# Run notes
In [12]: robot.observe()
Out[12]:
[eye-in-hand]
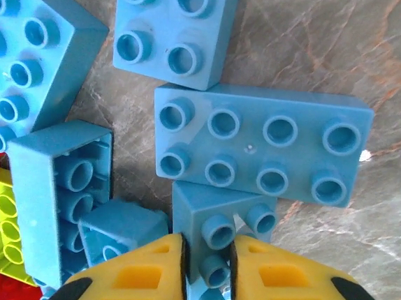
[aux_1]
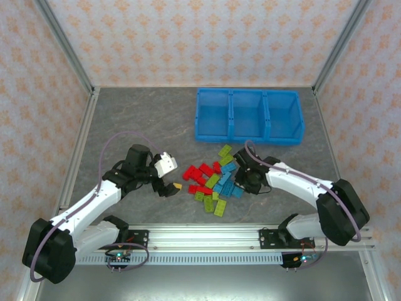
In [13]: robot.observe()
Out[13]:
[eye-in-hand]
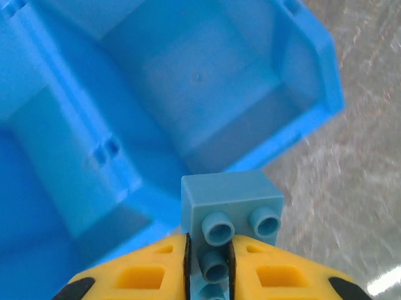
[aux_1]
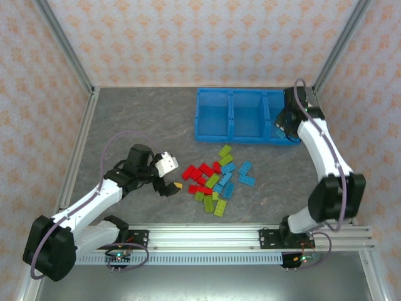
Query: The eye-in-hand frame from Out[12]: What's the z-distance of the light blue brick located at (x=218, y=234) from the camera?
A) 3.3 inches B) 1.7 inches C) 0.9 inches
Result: A
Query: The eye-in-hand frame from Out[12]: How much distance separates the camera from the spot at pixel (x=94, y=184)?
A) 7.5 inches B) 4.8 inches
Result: B
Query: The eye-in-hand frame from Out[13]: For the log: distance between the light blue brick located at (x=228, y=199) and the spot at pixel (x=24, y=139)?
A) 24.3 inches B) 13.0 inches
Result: B
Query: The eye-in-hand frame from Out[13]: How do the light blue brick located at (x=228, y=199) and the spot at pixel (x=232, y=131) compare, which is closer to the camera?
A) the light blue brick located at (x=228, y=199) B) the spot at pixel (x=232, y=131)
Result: A
